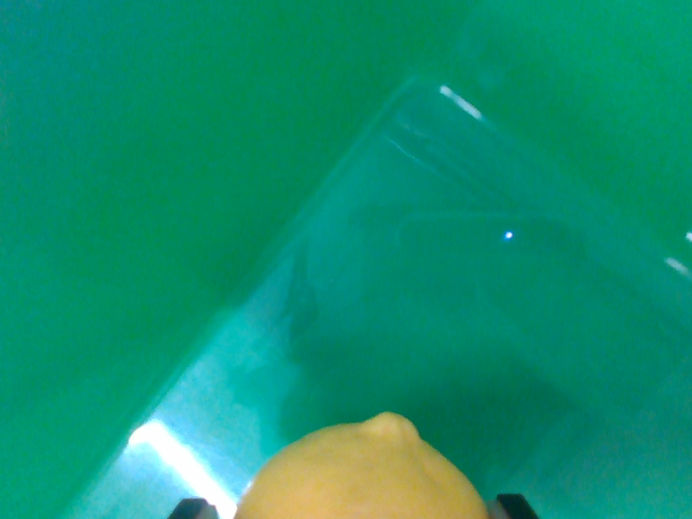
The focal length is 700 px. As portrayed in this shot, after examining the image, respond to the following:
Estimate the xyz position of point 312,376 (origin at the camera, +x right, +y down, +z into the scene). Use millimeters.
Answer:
(-9, 31, 184)

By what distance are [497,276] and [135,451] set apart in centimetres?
10.7

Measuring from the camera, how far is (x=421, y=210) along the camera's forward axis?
0.18m

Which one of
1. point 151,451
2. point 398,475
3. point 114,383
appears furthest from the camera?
point 151,451

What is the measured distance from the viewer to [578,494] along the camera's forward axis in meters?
0.18

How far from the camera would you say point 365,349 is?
182mm

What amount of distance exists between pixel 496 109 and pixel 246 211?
2.60 inches

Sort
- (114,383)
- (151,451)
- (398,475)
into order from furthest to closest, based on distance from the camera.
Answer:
1. (151,451)
2. (114,383)
3. (398,475)

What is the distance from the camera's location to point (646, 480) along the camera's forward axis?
17.6 centimetres

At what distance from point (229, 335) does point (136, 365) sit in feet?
0.09

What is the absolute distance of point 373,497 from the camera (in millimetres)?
121

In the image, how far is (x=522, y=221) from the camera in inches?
6.97

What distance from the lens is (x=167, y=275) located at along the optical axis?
0.499 feet

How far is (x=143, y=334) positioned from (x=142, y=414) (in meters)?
0.04

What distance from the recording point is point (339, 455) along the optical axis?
13.0cm

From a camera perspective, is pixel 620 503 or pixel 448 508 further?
pixel 620 503

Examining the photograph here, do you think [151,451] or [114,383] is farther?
[151,451]

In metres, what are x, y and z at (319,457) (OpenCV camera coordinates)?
(-0.005, 0.037, 0.132)

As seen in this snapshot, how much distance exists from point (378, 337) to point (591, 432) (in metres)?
0.06

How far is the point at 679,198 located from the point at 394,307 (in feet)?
0.23

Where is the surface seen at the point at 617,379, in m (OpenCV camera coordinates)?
(0.068, 0.030, 0.176)

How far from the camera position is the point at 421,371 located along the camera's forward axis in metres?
0.18

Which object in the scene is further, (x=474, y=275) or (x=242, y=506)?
(x=474, y=275)
